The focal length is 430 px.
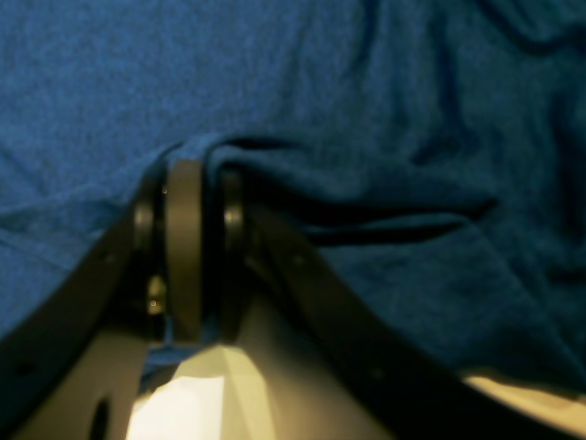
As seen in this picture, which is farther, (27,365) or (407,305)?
(407,305)

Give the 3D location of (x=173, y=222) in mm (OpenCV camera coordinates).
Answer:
(-25, 1, 89)

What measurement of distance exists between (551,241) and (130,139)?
0.442 feet

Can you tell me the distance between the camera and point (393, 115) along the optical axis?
13.8cm

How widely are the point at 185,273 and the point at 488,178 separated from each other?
3.48 inches

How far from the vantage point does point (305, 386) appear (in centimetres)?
7.2

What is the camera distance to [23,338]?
0.06 metres

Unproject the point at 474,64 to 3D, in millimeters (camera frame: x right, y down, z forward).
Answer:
(53, -46, 137)

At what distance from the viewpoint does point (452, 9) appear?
14.3 cm

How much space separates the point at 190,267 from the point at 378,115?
0.08 meters

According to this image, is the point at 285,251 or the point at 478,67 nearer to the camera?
the point at 285,251

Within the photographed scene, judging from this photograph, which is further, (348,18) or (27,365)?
(348,18)

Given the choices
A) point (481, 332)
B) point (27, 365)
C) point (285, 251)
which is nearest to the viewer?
point (27, 365)

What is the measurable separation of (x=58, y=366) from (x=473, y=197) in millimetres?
111

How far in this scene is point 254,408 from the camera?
13.1 cm

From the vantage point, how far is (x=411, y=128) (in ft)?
0.45

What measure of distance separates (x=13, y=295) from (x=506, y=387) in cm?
15.7

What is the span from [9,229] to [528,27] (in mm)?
183

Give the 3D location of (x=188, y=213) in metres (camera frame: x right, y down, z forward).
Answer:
(-0.022, -0.001, 0.090)

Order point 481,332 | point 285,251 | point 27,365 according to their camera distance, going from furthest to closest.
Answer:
1. point 481,332
2. point 285,251
3. point 27,365

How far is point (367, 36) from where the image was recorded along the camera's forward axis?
0.15m

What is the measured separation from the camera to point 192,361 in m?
0.14

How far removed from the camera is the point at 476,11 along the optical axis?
0.14 metres
